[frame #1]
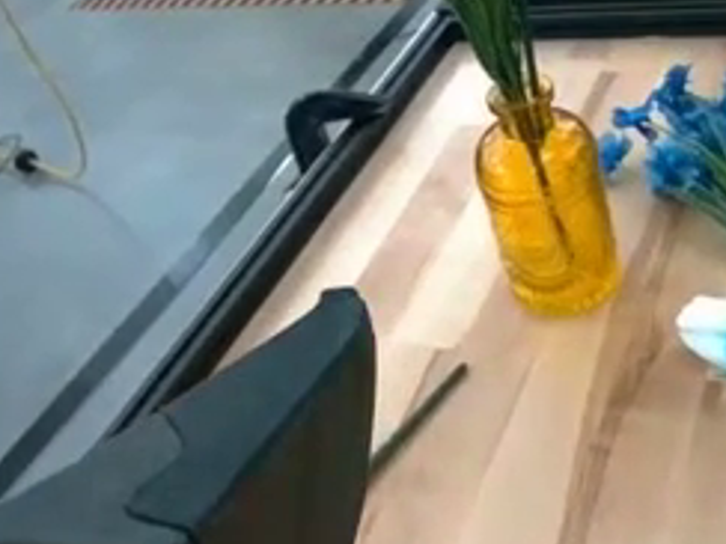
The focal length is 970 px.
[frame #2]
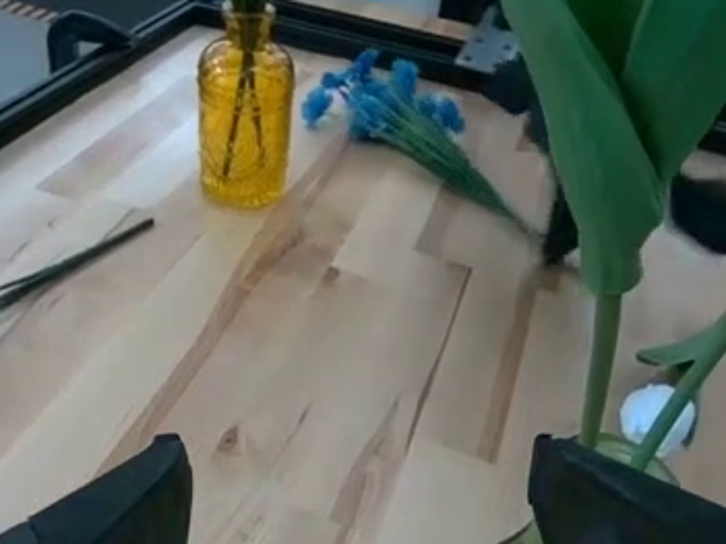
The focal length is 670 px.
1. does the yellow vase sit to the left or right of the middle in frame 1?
Right.
